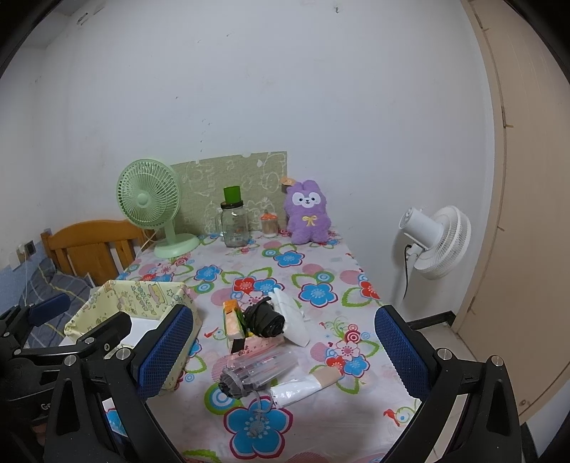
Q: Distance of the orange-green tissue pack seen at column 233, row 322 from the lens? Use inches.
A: ~11.0 inches.
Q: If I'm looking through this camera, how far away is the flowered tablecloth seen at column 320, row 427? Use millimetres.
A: ~196 millimetres.
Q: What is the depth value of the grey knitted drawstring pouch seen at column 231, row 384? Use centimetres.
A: ~22.9 centimetres.
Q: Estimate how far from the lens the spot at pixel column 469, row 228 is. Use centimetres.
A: ~54.3 centimetres.
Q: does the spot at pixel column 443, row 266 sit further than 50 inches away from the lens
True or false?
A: False.
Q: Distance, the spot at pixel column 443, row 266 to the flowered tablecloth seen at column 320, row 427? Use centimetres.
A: ~63.9 centimetres.
